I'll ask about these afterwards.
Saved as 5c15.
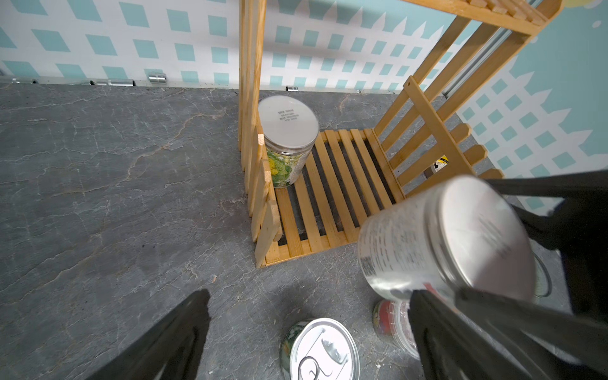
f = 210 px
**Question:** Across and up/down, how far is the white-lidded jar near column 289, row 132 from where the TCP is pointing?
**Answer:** left 0.021m, then up 0.023m

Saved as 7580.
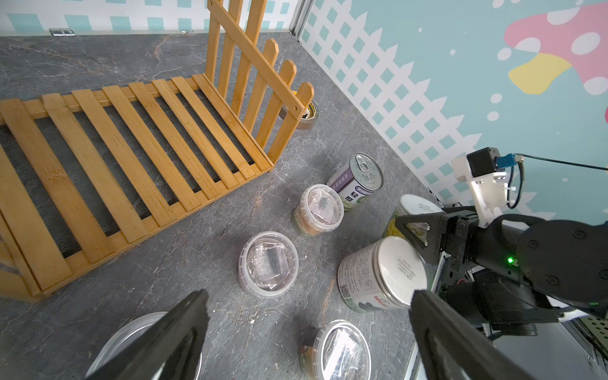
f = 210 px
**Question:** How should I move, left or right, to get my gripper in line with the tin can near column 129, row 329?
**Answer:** left

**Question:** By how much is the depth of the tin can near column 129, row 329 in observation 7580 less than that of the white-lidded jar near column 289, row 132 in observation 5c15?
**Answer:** 0.093m

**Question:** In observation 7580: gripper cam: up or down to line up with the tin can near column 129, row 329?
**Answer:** down

